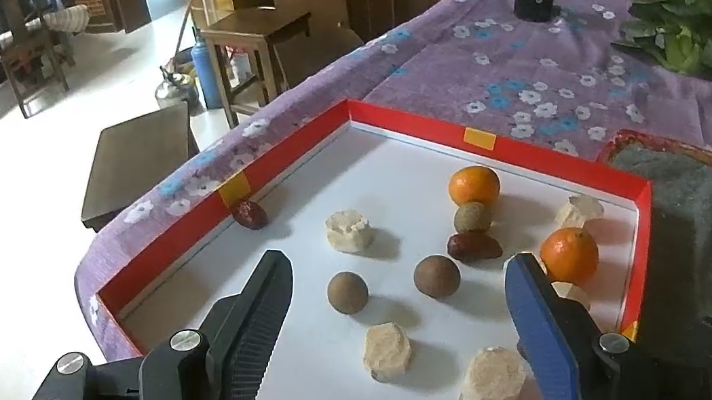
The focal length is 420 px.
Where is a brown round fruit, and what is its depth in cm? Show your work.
Pixel: (438, 279)
Edges: (413, 276), (460, 276)
Span in pixels = 460 − 413 = 47 px
Real span ≈ 2.4 cm
Distance from the camera = focal length × real span ÷ span in pixels = 420 × 2.4 ÷ 47 = 21.4 cm
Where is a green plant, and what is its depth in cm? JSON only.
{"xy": [679, 28], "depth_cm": 41.4}
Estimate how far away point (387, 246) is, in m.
0.253
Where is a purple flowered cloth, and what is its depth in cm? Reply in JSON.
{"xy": [555, 86], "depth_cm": 42.3}
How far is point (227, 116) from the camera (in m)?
1.685
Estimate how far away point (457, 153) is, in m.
0.328
